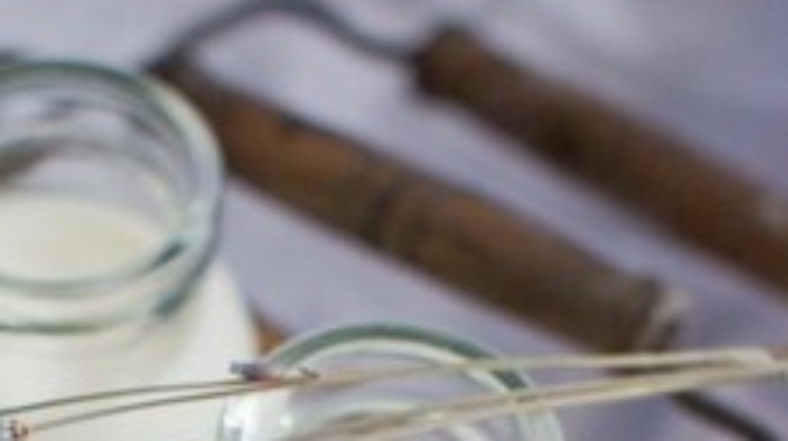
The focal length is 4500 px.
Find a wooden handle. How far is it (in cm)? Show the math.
Position in the image: (432, 222)
Opposite edges: (162, 71), (663, 337)
Span in the image = √((663 − 162)² + (337 − 71)²) = 567 px
Physical span ≈ 8.9 cm
Depth = focal length × physical span ÷ span in the image = 4500 × 8.9 ÷ 567 = 70.6 cm
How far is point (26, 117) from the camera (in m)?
0.674
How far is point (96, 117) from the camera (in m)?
0.673
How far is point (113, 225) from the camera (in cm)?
67.2
